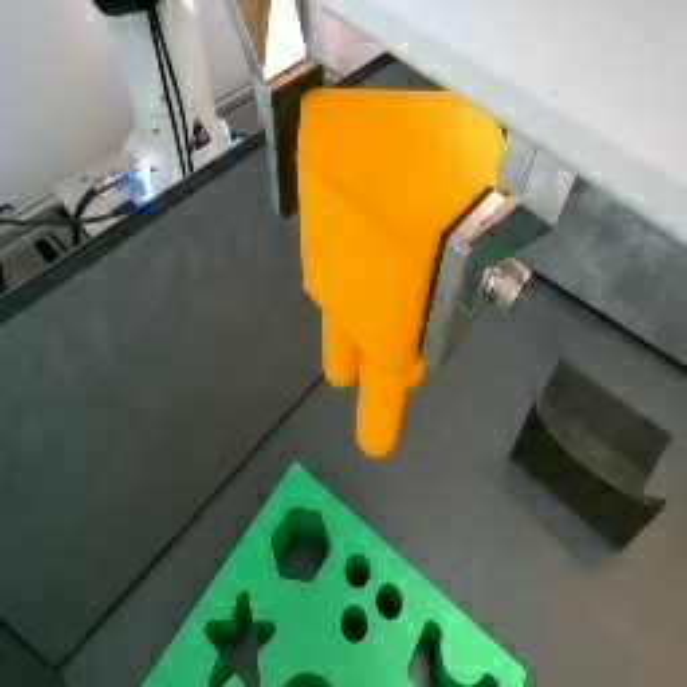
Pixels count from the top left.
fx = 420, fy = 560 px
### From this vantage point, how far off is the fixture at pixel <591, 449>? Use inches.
18.0

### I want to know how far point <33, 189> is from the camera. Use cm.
71.3

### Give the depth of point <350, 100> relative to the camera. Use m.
0.143

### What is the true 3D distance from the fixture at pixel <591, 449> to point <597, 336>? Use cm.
14.5

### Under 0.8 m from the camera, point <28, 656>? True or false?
True

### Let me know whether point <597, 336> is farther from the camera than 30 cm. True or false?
True

